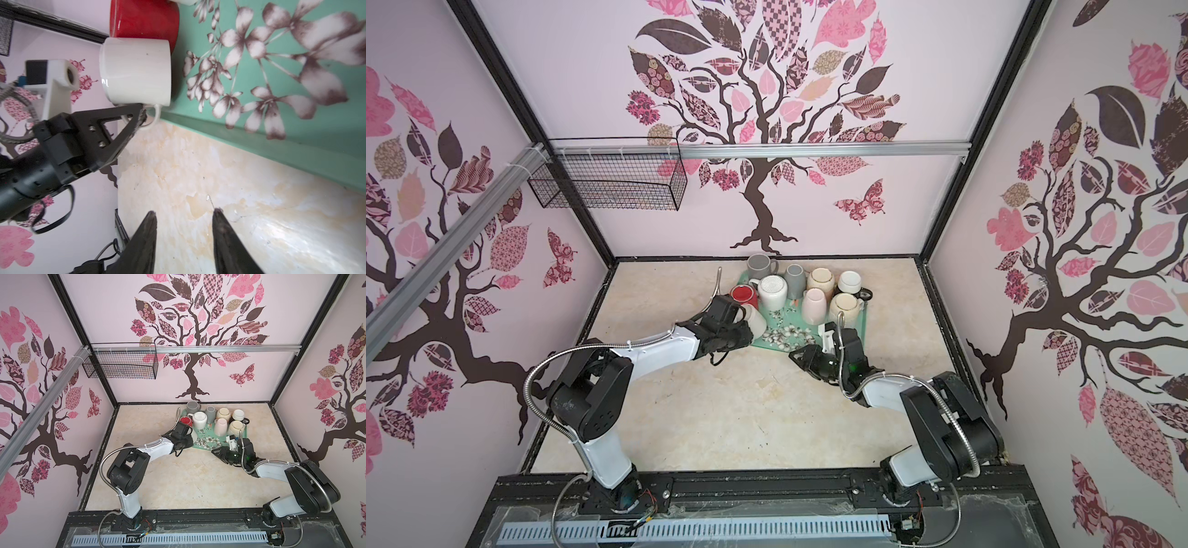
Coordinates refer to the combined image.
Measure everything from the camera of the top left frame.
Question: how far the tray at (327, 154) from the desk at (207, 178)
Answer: ~11.7 centimetres

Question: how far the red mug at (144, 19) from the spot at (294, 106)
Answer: ~20.3 centimetres

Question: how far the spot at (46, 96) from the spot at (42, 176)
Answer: ~8.9 centimetres

